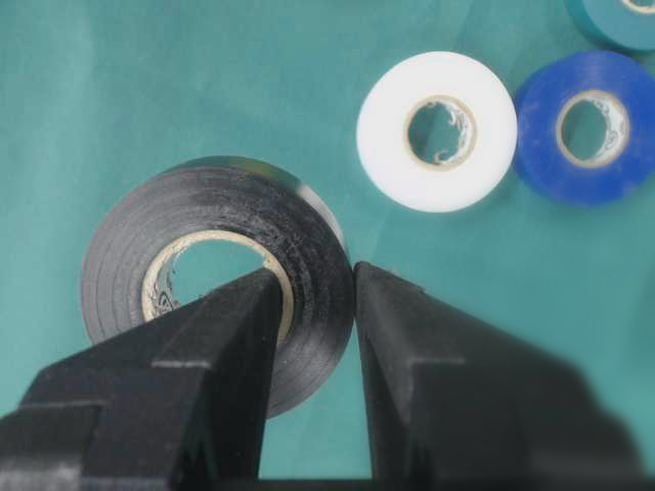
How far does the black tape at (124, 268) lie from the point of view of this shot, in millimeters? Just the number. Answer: 156
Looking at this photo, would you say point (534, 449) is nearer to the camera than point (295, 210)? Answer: Yes.
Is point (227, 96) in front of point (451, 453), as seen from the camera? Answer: No.
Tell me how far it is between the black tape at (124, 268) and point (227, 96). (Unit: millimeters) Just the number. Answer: 181
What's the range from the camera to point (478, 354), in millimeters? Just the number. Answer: 90
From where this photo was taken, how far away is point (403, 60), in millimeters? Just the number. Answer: 321
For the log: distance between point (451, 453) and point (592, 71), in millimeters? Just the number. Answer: 279
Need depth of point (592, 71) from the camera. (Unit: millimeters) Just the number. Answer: 309
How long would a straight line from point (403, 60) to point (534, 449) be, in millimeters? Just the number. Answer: 270
